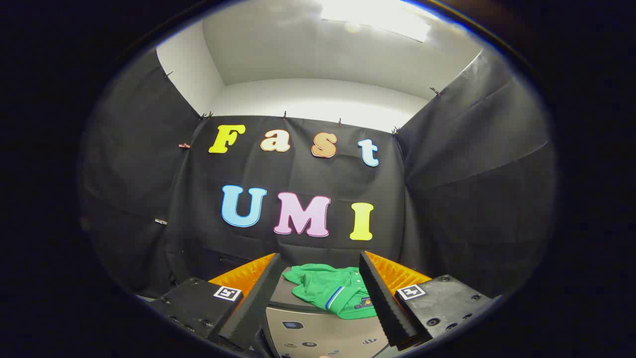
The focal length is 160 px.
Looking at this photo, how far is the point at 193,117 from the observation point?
1102 mm

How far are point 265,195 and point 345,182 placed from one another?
0.566 m

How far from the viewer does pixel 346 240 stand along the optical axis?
0.986m

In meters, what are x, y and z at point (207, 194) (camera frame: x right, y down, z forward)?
(-0.820, 0.073, 0.957)

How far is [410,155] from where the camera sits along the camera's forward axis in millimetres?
1139

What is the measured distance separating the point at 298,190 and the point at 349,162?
472 millimetres

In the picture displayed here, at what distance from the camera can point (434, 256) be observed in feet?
2.251

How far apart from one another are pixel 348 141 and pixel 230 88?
2.135m

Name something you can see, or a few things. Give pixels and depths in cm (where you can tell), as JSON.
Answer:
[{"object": "grey washing machine", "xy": [318, 330]}, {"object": "crumpled green shirt", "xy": [331, 291], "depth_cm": 28.6}]

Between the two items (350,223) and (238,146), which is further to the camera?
(238,146)

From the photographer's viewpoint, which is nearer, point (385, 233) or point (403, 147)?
point (385, 233)

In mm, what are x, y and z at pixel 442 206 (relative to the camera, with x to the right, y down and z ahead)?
(690, 136, 737)

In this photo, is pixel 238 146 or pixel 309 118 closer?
pixel 238 146

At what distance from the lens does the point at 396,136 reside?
139.9 cm

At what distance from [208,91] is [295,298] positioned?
2791 mm

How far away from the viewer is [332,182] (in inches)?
45.08

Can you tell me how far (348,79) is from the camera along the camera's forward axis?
6.221ft

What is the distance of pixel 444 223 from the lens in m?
0.691
